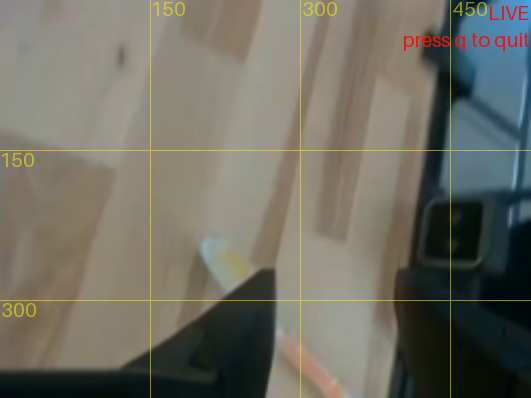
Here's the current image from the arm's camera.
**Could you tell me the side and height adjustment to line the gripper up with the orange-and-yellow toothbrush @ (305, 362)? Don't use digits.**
ten millimetres left / ninety-seven millimetres down

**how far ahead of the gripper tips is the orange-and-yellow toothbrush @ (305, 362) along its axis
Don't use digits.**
eighty-seven millimetres

